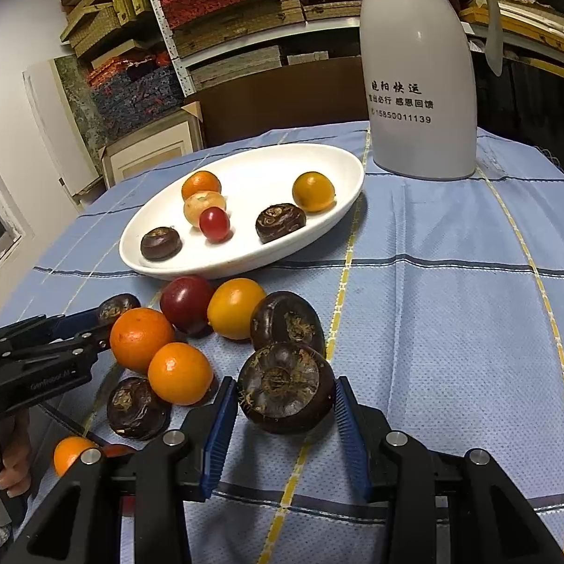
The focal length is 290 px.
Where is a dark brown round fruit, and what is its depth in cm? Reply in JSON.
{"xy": [285, 384], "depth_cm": 11.3}
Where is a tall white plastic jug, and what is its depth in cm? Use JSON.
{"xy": [430, 146], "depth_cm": 24.4}
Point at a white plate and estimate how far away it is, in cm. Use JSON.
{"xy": [257, 178], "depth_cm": 33.6}
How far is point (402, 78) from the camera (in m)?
0.199
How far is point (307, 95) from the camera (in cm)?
84.4
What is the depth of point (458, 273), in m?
0.177
